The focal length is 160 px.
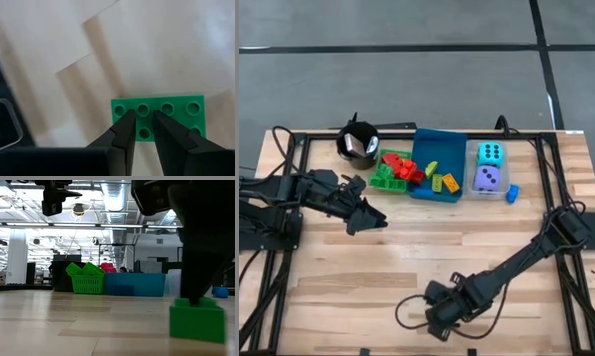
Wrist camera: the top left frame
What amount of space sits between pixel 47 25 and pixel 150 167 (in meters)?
0.129

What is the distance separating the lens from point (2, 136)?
0.142 meters

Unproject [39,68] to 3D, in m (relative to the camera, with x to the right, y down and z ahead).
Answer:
(-0.060, -0.015, 0.127)

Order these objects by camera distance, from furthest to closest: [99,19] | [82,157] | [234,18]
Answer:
[99,19] → [234,18] → [82,157]

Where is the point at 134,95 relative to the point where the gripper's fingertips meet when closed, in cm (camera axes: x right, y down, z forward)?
(-0.7, -1.4, 0.2)

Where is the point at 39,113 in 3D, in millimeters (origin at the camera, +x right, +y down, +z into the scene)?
(-62, 21, 131)

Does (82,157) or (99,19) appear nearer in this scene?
(82,157)

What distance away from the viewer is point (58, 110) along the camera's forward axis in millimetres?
126

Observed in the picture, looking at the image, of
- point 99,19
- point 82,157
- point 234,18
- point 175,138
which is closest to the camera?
point 82,157

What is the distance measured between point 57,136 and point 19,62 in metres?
0.066

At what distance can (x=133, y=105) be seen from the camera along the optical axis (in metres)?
0.103

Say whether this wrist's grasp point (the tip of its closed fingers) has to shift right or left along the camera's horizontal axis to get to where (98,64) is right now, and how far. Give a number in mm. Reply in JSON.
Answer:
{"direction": "left", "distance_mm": 33}

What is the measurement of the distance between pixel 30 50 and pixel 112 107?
0.259 ft

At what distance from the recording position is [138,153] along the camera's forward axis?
11.4 cm

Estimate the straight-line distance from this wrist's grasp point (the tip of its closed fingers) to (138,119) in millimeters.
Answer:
8

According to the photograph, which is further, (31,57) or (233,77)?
(31,57)

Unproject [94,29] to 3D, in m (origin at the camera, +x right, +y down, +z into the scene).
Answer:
(-0.016, -0.041, 0.112)

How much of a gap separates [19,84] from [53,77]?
0.031m

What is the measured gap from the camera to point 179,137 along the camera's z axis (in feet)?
0.213

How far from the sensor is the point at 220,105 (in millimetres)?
96

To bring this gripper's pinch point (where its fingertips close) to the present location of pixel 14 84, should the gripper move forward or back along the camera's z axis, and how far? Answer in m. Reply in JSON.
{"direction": "forward", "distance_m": 0.026}

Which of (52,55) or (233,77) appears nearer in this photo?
(233,77)

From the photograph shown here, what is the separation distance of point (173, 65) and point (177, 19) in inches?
1.14

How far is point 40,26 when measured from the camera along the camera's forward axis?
0.123 meters

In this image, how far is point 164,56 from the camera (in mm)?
102

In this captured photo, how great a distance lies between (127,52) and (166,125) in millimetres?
55

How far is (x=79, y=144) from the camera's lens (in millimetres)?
126
